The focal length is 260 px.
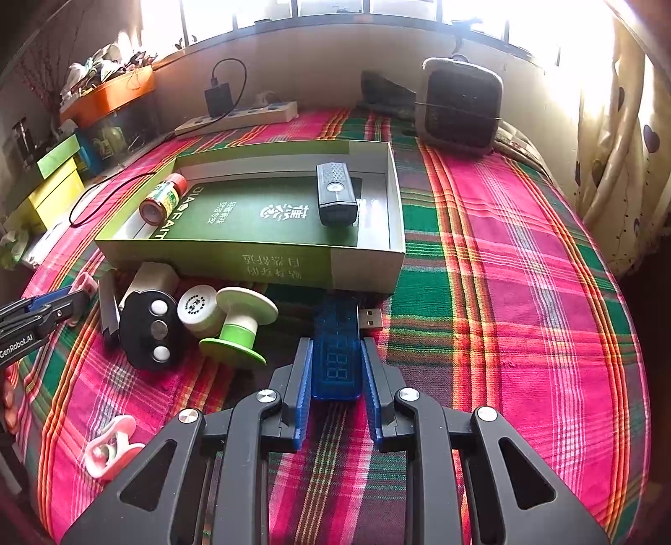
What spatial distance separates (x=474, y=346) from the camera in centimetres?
12.6

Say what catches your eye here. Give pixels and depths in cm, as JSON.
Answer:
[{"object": "translucent blue USB tester", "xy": [337, 348], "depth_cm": 11.5}, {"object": "green spool", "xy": [239, 326], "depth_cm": 11.4}, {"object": "green box", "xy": [252, 260], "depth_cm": 14.1}, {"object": "black remote", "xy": [150, 329], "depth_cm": 11.7}, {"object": "red-capped battery", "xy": [164, 200], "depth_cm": 19.1}]

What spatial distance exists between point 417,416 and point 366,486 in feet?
0.183

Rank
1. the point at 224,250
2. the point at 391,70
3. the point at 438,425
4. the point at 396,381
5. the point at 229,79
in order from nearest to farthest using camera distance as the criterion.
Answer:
the point at 438,425 → the point at 396,381 → the point at 224,250 → the point at 391,70 → the point at 229,79

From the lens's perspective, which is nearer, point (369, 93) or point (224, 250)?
point (224, 250)

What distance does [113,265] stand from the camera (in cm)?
16.9

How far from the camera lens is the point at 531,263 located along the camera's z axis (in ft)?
0.537

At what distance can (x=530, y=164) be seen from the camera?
0.971 feet

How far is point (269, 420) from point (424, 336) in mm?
95

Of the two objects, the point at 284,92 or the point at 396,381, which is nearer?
the point at 396,381

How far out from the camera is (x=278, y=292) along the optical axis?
15.4 centimetres

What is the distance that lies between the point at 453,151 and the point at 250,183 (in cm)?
26.8

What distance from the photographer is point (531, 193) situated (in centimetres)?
23.9

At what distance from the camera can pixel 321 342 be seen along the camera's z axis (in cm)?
11.7

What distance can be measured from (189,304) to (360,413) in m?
0.107

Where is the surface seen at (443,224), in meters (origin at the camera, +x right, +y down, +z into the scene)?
(0.088, -0.046, 0.191)

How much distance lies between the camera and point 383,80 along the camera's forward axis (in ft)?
1.181

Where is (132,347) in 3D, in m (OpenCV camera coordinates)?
(-0.111, 0.037, 0.107)
